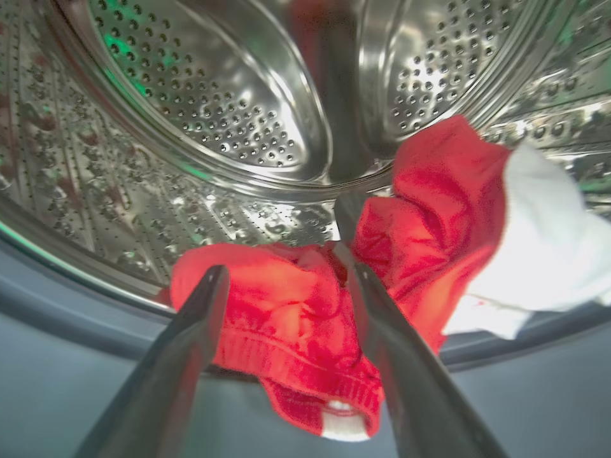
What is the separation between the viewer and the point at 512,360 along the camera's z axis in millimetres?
147

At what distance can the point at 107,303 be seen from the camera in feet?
0.543

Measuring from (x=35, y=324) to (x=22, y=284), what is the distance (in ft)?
0.068

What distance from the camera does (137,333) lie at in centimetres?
16.4

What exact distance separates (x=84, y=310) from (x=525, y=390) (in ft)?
0.702

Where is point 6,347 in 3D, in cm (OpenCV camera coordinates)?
(-12.3, 4.9, 11.7)

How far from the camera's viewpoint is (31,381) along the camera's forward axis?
0.389ft

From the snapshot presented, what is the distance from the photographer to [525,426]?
0.133 m

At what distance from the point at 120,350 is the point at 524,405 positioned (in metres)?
0.191

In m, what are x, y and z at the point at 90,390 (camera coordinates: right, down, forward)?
(-0.097, 0.073, 0.133)

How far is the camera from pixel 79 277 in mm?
162

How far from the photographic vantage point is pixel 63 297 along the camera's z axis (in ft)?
0.491

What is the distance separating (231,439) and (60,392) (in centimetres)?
8.1

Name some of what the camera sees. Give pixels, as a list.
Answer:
- drum (198, 95)
- clothes (440, 209)

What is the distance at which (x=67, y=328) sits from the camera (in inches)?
5.61
